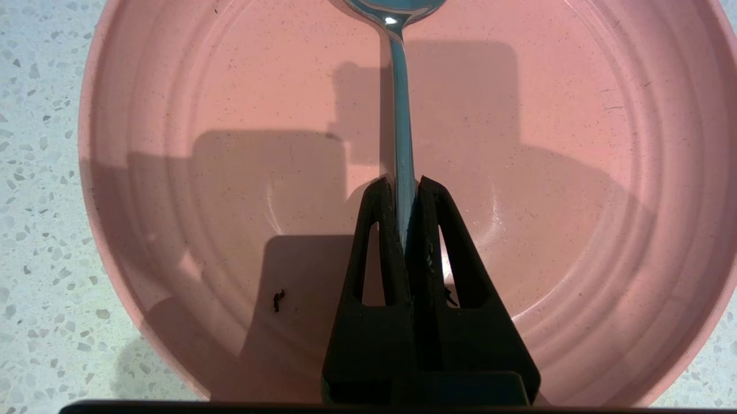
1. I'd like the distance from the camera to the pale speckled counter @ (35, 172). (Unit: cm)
13.4
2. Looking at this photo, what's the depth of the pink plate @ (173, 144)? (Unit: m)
0.131
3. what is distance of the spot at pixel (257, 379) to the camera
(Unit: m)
0.120
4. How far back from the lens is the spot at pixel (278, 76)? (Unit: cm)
14.0
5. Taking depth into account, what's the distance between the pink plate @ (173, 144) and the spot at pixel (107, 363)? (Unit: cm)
7.8
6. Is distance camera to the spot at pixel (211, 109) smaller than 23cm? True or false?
true
